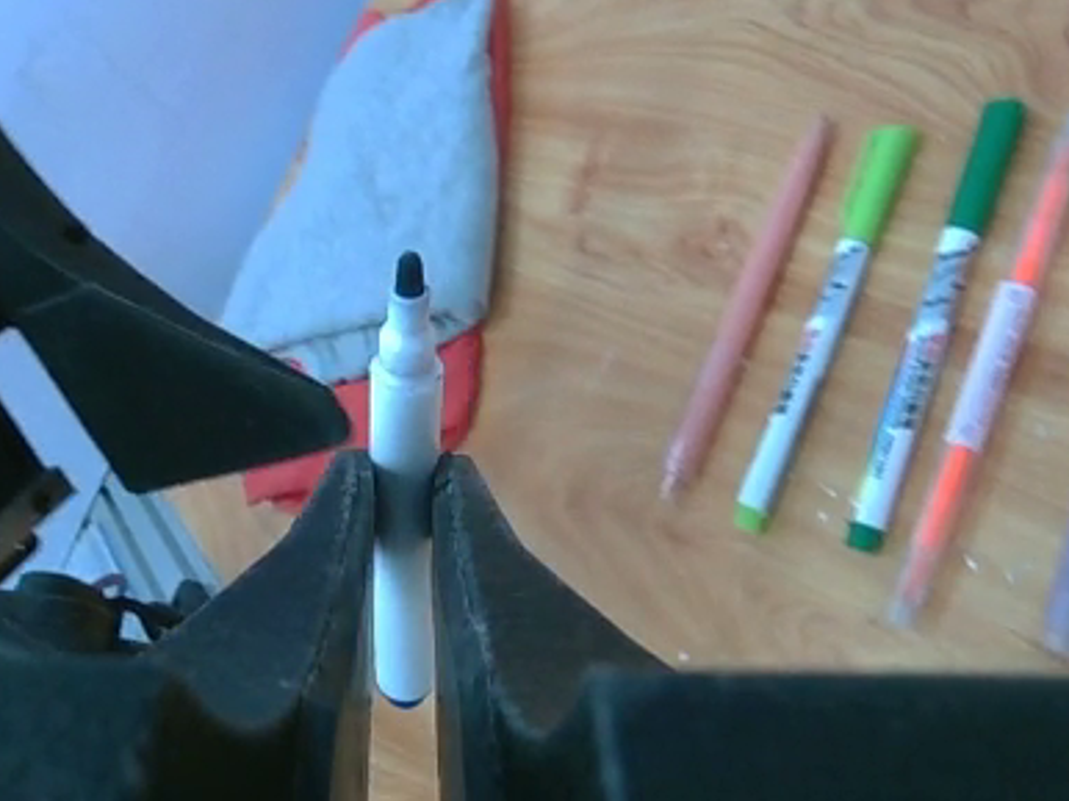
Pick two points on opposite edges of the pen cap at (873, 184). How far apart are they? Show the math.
Real size ≈ 3.9 cm
Opposite edges: (852, 236), (898, 126)
Apparent size = √((898 − 852)² + (236 − 126)²) = 119 px
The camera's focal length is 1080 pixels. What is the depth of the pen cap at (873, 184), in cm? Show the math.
Depth = focal length × real size ÷ apparent size = 1080 × 3.9 ÷ 119 = 35.4 cm
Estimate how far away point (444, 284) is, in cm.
49.8
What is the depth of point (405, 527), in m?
0.136
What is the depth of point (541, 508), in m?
0.434
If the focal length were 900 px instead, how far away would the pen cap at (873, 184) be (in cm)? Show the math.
Depth = focal length × real size ÷ apparent size = 900 × 3.9 ÷ 119 = 29.5 cm
